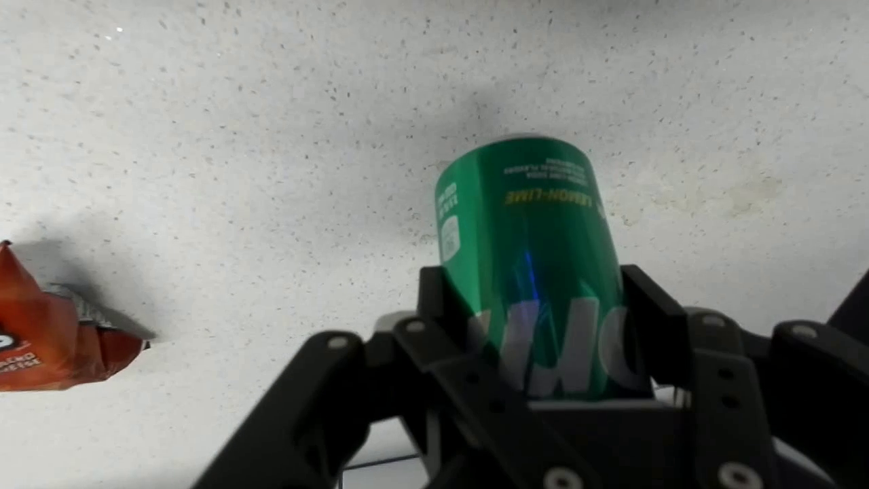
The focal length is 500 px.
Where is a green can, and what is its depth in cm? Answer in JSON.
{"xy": [529, 260], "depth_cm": 13.4}
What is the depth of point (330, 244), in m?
0.332
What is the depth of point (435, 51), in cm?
25.5
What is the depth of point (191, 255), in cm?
31.9
